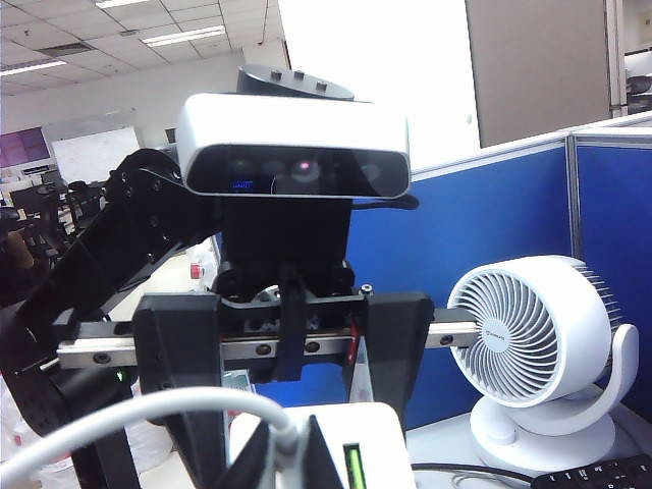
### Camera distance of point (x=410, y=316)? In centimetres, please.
about 18.1 cm

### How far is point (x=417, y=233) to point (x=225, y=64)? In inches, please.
about 230.9 in

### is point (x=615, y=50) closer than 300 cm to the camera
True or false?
true

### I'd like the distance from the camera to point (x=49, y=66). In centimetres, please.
about 554.5 cm

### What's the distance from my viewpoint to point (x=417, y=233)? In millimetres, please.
about 701 mm

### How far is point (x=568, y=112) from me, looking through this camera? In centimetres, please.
about 200.2 cm

